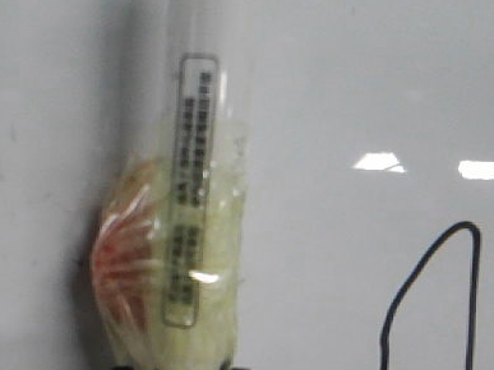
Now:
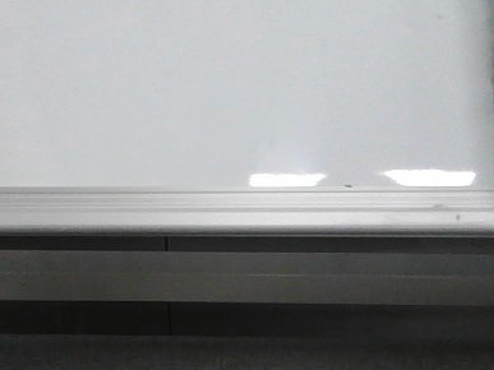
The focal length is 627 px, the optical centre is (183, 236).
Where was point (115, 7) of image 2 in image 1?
out of view
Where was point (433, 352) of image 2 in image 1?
out of view
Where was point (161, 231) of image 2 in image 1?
out of view
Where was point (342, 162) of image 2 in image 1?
out of view
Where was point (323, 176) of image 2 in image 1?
out of view
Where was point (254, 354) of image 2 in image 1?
out of view
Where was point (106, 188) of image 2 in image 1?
out of view
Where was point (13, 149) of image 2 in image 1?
out of view
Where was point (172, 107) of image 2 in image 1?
out of view
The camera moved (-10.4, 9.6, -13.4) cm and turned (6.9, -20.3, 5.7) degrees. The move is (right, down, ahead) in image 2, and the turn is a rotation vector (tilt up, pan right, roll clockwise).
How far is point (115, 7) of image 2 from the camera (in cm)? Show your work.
In image 1: out of view, so can't triangulate
Depth: about 26.7 cm
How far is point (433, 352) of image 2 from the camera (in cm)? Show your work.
In image 1: out of view, so can't triangulate
Depth: about 35.4 cm
